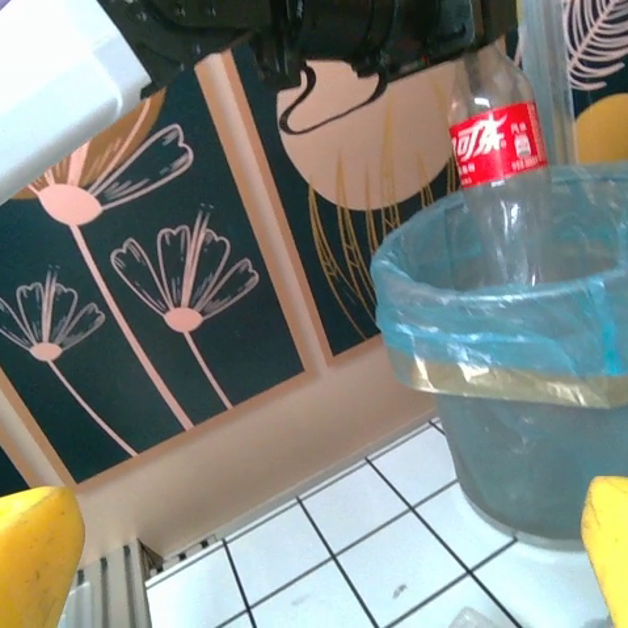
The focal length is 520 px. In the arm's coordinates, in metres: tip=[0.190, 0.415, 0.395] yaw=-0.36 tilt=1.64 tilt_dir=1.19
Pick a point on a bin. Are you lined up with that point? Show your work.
Bin: pixel (555, 379)
Going straight down, the gripper lands: below the image
Gap right in the image ≈ 0.126 m
Gap up in the image ≈ 0.242 m
Image right, in the arm's axes = (cos(yaw), sin(yaw)) = (cos(-0.36), sin(-0.36)) = (0.936, -0.352)
Image up, in the arm's axes = (-sin(yaw), cos(yaw)) = (0.352, 0.936)
Move = gap right · image right + gap up · image up = 0.126 · (0.936, -0.352) + 0.242 · (0.352, 0.936) = (0.203, 0.182) m
New position = tip + move = (0.190, 0.415) + (0.203, 0.182) = (0.393, 0.597) m
Distance to move = √(0.203² + 0.182²) = 0.273 m
Lined up (within 0.02 m)? 0.273 ≥ 0.02, so no
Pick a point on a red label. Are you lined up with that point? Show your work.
Red label: pixel (498, 143)
Going straight down, the gripper lands: below the image
Gap right in the image ≈ 0.129 m
Gap up in the image ≈ 0.296 m
Image right, in the arm's axes = (cos(yaw), sin(yaw)) = (cos(-0.36), sin(-0.36)) = (0.936, -0.352)
Image up, in the arm's axes = (-sin(yaw), cos(yaw)) = (0.352, 0.936)
Move = gap right · image right + gap up · image up = 0.129 · (0.936, -0.352) + 0.296 · (0.352, 0.936) = (0.225, 0.232) m
New position = tip + move = (0.190, 0.415) + (0.225, 0.232) = (0.415, 0.647) m
Distance to move = √(0.225² + 0.232²) = 0.323 m
Lined up (within 0.02 m)? 0.323 ≥ 0.02, so no
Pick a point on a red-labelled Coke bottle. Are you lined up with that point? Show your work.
Red-labelled Coke bottle: pixel (493, 116)
Going straight down, the gripper lands: below the image
Gap right in the image ≈ 0.130 m
Gap up in the image ≈ 0.300 m
Image right, in the arm's axes = (cos(yaw), sin(yaw)) = (cos(-0.36), sin(-0.36)) = (0.936, -0.352)
Image up, in the arm's axes = (-sin(yaw), cos(yaw)) = (0.352, 0.936)
Move = gap right · image right + gap up · image up = 0.130 · (0.936, -0.352) + 0.300 · (0.352, 0.936) = (0.227, 0.235) m
New position = tip + move = (0.190, 0.415) + (0.227, 0.235) = (0.417, 0.650) m
Distance to move = √(0.227² + 0.235²) = 0.327 m
Lined up (within 0.02 m)? 0.327 ≥ 0.02, so no
